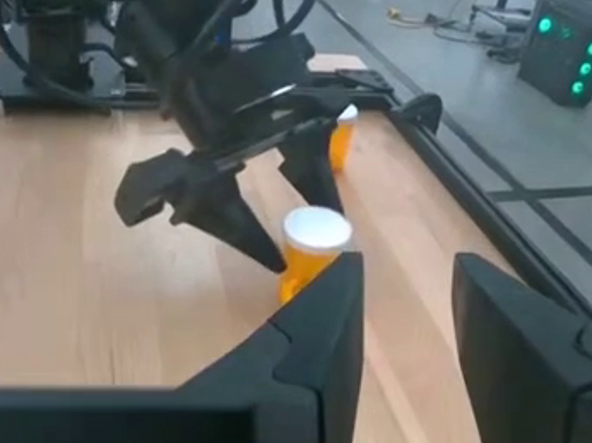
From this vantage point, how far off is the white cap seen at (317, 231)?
roughly 0.359 metres
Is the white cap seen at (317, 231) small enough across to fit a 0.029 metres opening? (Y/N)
N
